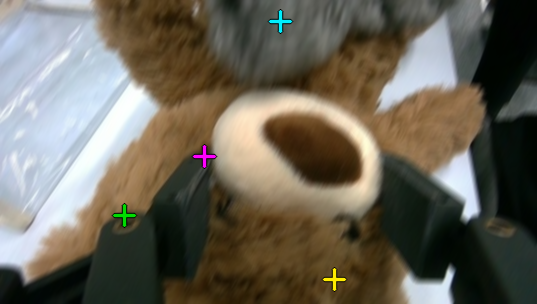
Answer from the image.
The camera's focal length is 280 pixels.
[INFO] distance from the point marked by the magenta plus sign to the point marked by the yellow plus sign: 2.3 inches.
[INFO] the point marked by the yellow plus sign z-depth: 3.3 inches.
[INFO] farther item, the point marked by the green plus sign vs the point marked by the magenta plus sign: The point marked by the magenta plus sign.
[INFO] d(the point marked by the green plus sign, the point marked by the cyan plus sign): 3.4 inches.
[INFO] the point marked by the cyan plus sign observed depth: 4.1 inches.
